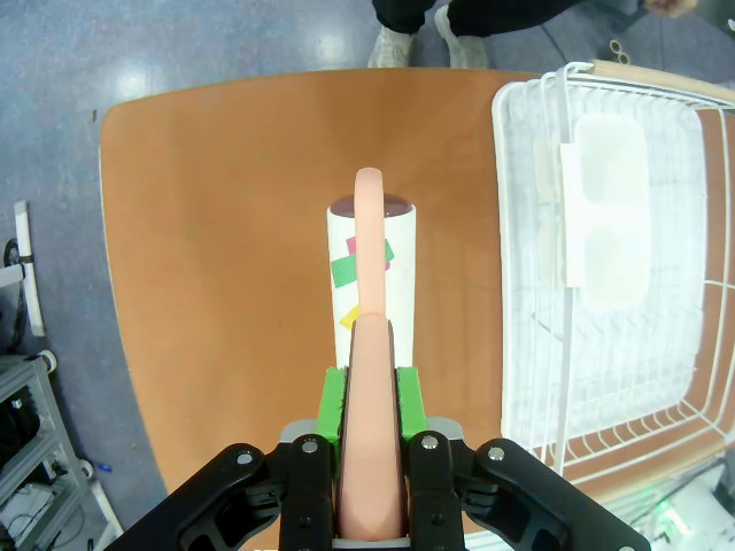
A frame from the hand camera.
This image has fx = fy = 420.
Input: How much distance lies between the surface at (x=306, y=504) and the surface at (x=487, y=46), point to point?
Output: It's about 1.350 metres.
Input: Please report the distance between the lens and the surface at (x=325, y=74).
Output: That's 0.379 metres.
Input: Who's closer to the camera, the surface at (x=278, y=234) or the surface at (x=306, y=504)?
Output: The surface at (x=306, y=504) is nearer.
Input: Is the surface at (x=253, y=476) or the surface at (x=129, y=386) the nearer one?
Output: The surface at (x=253, y=476) is the nearer one.
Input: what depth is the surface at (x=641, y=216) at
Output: Its depth is about 0.424 metres.
